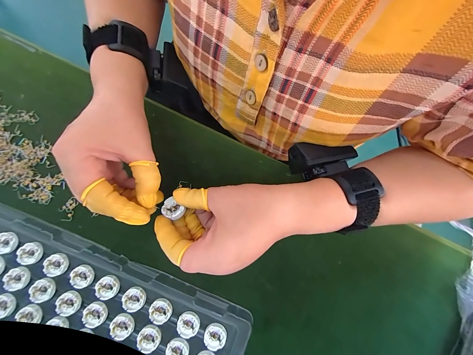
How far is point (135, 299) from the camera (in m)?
0.218
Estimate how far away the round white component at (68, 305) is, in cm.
22.0
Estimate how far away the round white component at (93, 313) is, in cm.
21.7
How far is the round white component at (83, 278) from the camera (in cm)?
22.4
